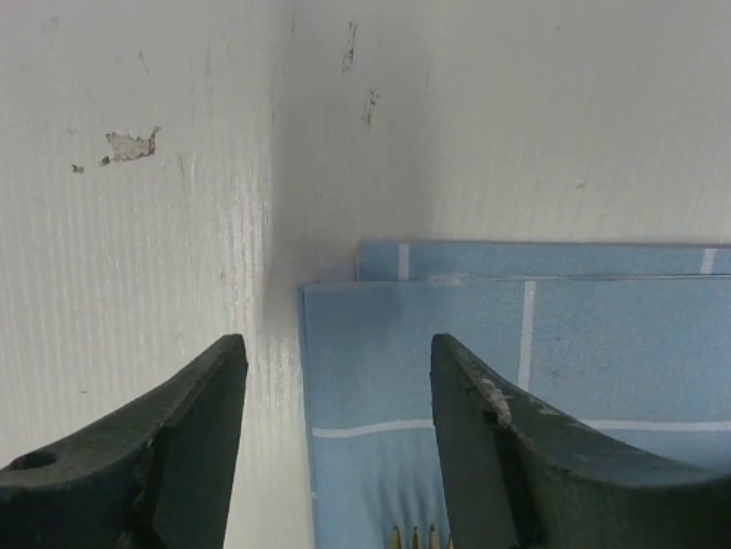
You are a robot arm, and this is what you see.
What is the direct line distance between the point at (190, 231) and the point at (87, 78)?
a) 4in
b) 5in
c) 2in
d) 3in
c)
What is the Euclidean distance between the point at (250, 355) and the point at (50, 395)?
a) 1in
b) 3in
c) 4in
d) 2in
b)
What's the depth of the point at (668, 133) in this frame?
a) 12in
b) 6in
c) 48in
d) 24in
b)
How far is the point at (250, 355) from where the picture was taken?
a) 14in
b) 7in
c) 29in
b)
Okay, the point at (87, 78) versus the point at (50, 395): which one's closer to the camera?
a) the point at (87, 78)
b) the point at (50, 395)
a)
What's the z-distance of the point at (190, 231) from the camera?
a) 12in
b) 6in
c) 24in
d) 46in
b)
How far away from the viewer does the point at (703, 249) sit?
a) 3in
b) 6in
b)
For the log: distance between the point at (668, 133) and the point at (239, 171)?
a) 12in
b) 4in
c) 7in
b)
